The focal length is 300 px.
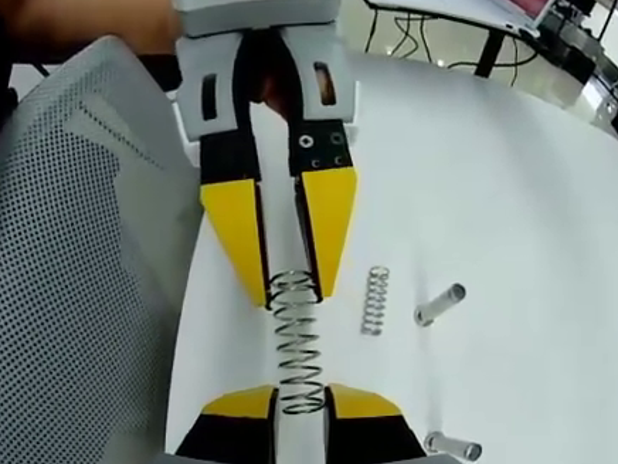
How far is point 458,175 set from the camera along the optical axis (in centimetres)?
30.3

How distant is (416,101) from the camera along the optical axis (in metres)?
0.375

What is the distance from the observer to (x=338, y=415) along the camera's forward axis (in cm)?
8.1

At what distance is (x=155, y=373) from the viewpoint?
20.5cm

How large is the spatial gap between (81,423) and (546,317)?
403 mm

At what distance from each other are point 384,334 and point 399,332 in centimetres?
1.2

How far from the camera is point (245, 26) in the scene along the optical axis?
0.109 metres

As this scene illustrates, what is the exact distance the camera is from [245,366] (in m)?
0.196

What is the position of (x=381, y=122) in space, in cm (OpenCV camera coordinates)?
(8.9, -13.3, 34.1)

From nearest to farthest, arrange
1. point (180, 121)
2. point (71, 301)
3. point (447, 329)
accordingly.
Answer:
point (180, 121), point (71, 301), point (447, 329)

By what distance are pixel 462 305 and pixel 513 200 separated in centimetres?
16.2

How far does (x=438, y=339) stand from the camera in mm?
209

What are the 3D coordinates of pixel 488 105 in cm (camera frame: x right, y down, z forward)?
(29.4, -21.1, 39.7)

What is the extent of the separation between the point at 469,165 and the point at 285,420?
1.061 feet

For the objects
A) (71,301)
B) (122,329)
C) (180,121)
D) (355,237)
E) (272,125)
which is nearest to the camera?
(180,121)

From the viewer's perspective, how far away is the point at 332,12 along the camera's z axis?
0.347ft

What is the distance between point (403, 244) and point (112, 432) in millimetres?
282

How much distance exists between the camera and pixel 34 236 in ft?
0.425

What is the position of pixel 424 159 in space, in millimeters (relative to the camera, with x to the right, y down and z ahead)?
(128, -82, 311)

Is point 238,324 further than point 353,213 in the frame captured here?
No

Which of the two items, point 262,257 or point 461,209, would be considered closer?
point 262,257

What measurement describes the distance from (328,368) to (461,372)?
0.353 ft
